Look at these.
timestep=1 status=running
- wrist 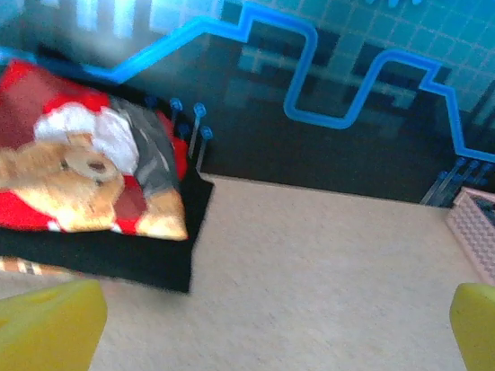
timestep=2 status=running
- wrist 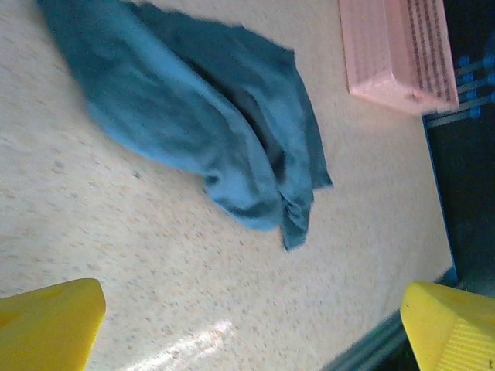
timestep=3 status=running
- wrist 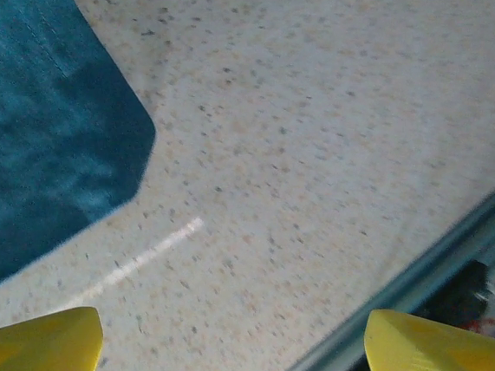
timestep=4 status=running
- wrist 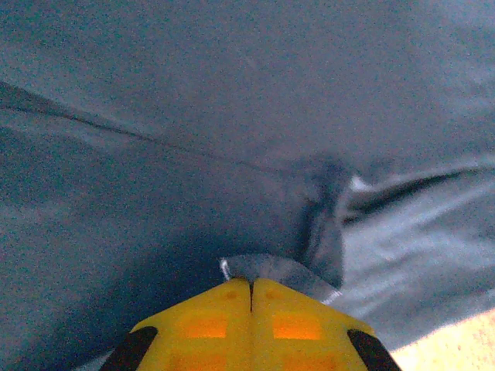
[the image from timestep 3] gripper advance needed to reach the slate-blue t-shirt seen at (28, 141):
53 millimeters
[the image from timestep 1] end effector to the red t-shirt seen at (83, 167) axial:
266 millimeters
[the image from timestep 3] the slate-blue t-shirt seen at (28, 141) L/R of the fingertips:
Left
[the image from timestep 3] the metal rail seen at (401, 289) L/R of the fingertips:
Right
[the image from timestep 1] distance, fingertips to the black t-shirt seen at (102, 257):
329 millimeters
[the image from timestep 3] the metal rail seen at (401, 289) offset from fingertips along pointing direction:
148 millimeters
